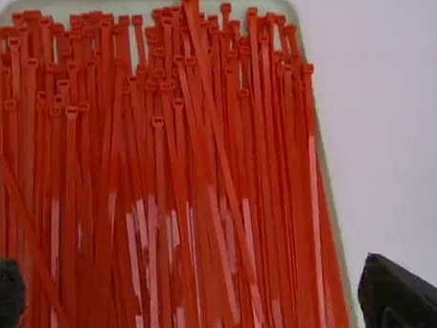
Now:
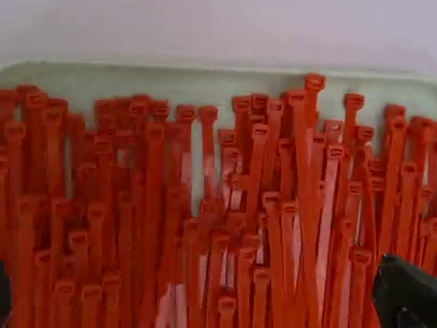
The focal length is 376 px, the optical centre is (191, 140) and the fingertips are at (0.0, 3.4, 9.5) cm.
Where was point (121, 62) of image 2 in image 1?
out of view
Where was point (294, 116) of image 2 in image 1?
[186, 12]
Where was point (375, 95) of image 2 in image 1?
[239, 3]
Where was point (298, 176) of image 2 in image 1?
[194, 46]
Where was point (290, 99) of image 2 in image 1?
[183, 2]
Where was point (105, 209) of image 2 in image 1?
[78, 68]
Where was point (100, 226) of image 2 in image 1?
[75, 75]
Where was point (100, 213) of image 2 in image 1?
[75, 68]
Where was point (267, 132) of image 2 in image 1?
[172, 22]
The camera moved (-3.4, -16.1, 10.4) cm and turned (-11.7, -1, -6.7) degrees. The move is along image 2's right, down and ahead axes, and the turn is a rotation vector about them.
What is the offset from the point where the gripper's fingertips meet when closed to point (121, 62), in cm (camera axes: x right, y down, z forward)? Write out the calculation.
In image 1: out of view, so can't triangulate
Depth ≈ 18.6 cm
Right of the camera = (x − centre x) × depth / focal length = (121 − 191) × 18.6 / 376 = -3.5 cm
Down from the camera = (y − centre y) × depth / focal length = (62 − 140) × 18.6 / 376 = -3.9 cm
Offset = (right, down, depth) − fingertips = (-3.5, -3.9, 18.6) − (0.0, 3.4, 9.5) = (-3.5, -7.3, 9.1) cm
Is that point where the fingertips would close? no
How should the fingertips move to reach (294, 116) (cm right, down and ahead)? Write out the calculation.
In image 1: (186, 12)
Lens distortion: small
With the camera's turn undone = (186, 12) rotated by (11.7, 1, 6.7) degrees = (214, -81)
Disparity in y = -81 − 116 = -197 px
Pixels from centre = -81 − 140 = -221 px
Depth = (focal length × move down − pixels from centre × move ahead) / disparity = (376 × (-16.1) − (-221) × 10.4) / (-197) = (-6053.6 − (-2298.4)) / (-197) = -3755.2 / (-197) = 19.1 cm
Right of the camera = (x − centre x) × depth / focal length = (294 − 191) × 19.1 / 376 = 5.2 cm
Down from the camera = (y − centre y) × depth / focal length = (116 − 140) × 19.1 / 376 = -1.2 cm
Offset = (right, down, depth) − fingertips = (5.2, -1.2, 19.1) − (0.0, 3.4, 9.5) = (5.2, -4.6, 9.6) cm
Is that point where the fingertips would close? no
